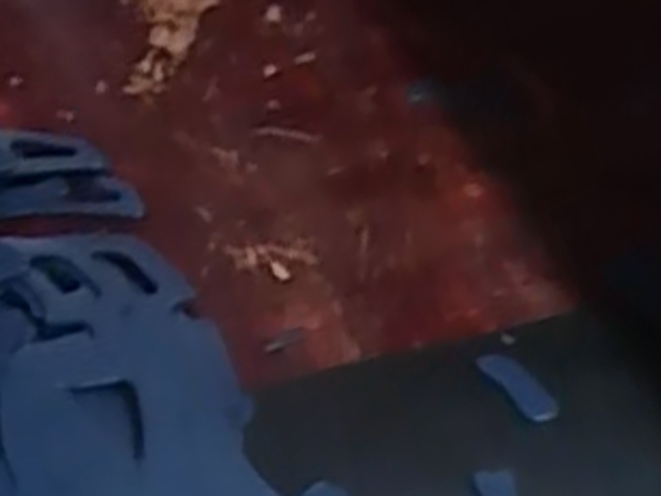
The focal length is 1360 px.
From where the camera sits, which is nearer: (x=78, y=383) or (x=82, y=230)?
(x=78, y=383)

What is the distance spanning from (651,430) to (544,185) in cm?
12.4

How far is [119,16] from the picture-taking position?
2.034 ft

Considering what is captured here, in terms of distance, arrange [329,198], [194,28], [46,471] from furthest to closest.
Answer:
[194,28]
[329,198]
[46,471]

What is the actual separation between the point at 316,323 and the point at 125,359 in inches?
3.14

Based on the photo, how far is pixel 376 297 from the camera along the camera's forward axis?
0.518 metres

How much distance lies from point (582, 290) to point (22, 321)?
0.214m

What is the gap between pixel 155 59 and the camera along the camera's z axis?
600 mm

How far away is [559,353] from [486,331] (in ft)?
0.090

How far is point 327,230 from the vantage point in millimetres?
540

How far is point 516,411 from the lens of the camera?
0.472m

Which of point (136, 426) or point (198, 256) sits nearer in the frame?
point (136, 426)

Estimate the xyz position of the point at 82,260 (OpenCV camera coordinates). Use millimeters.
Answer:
(-92, 5, 501)

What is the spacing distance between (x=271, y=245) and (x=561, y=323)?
0.114 metres

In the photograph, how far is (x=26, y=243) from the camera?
501mm

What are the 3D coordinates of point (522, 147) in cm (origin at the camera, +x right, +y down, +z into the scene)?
(8.0, -4.2, 57.4)

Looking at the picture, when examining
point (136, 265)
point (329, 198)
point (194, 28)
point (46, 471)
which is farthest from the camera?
point (194, 28)

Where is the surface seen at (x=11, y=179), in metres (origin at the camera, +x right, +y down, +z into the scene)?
(-0.124, -0.027, 0.524)

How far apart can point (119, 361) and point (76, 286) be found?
4.0 centimetres

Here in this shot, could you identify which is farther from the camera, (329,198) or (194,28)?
(194,28)

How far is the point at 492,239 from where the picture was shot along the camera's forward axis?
1.777ft

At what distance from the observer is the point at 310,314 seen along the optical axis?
19.99 inches

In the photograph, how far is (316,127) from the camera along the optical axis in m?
0.586
